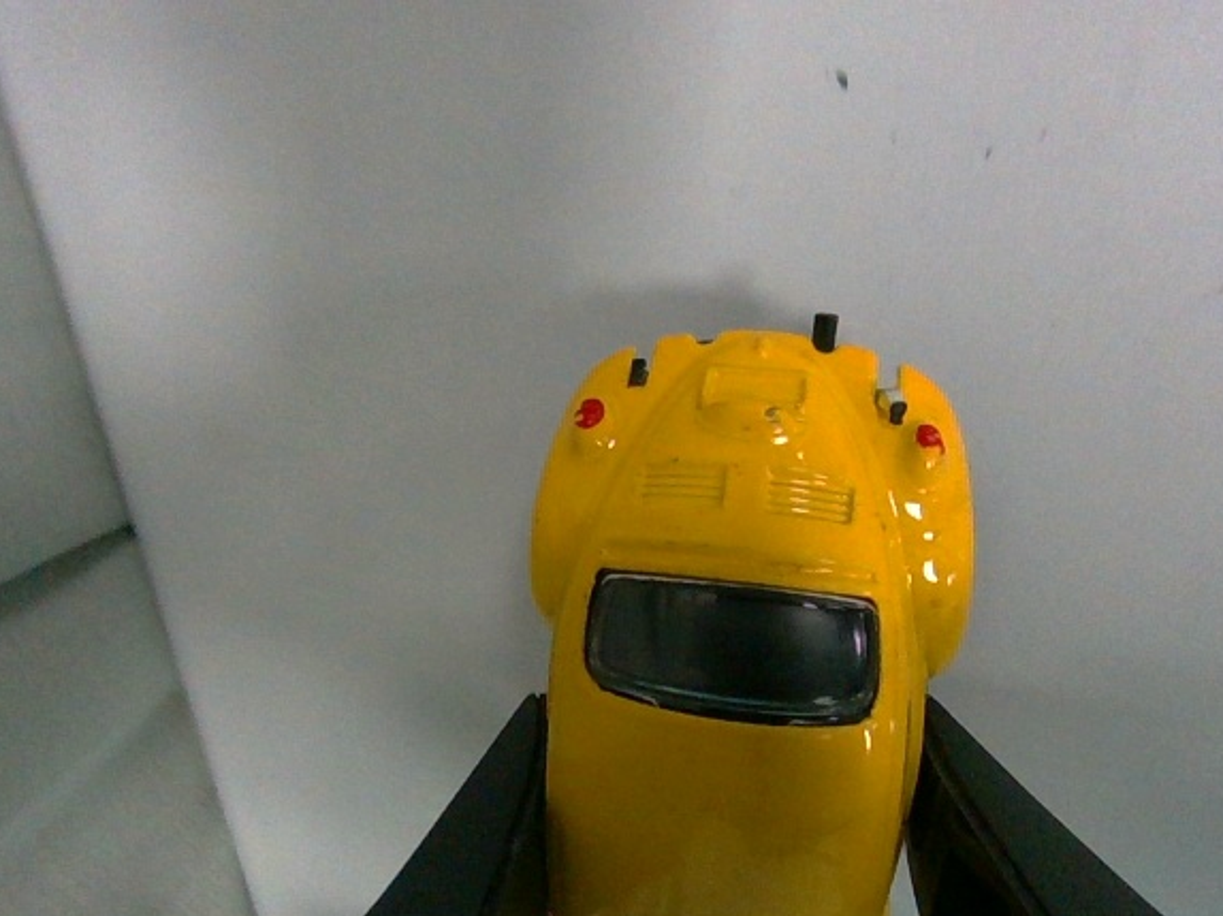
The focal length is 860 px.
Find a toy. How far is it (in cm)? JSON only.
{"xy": [739, 703], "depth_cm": 7.4}
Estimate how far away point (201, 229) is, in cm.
12.3
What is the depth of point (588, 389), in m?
0.090
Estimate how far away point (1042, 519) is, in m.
0.105
